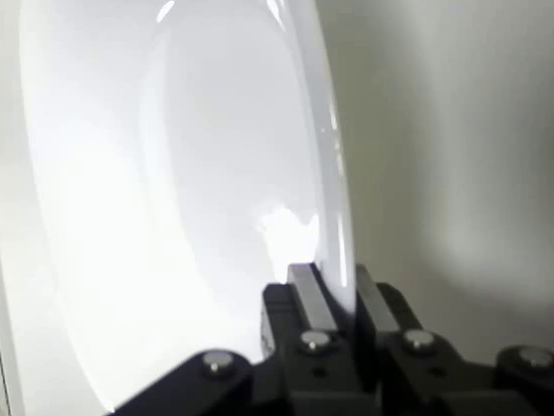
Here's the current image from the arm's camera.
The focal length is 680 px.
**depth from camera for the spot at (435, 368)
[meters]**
I'd estimate 0.123 m.

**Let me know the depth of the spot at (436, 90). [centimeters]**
Its depth is about 19.9 cm.

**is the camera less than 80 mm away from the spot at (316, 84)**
No.

